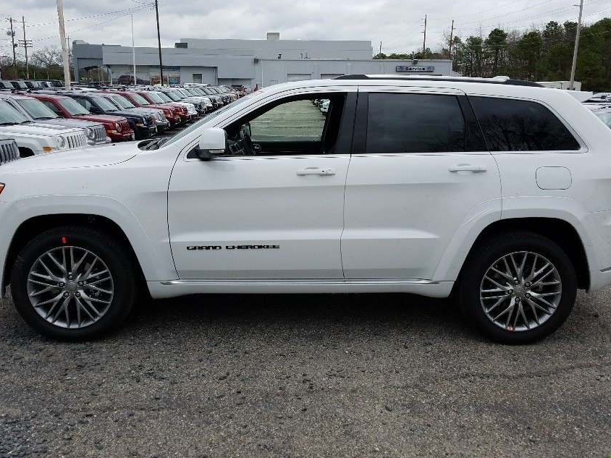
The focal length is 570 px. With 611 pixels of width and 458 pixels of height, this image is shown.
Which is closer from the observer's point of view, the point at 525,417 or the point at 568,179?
the point at 525,417

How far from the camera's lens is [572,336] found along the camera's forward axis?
4369 mm

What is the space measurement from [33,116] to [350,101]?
35.6 ft

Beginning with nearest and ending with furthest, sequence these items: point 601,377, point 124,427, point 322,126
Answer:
point 124,427 < point 601,377 < point 322,126

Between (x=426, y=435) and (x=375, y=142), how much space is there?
195 centimetres

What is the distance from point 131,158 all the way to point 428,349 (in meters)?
2.54

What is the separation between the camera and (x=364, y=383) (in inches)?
143

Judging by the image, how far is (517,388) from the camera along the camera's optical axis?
141 inches

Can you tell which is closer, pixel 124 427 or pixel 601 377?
pixel 124 427

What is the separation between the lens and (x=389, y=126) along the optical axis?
403 centimetres

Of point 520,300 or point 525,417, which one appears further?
point 520,300

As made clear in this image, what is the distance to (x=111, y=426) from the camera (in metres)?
3.17

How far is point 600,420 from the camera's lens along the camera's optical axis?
3.26 m

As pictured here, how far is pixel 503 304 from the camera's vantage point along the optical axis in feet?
13.6

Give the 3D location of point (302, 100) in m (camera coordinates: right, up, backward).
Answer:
(-0.02, 0.96, -4.20)

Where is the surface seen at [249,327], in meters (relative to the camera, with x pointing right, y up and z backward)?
(-0.44, -0.77, -4.47)

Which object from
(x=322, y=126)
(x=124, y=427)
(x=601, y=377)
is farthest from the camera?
(x=322, y=126)

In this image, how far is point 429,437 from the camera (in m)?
3.08

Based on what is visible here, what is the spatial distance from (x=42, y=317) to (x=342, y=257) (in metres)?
2.21

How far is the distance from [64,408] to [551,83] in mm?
50462

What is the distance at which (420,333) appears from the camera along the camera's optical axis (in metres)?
4.38

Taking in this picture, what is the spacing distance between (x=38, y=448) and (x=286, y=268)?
1.84m

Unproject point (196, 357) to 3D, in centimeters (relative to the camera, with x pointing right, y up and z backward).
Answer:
(-76, -89, -398)
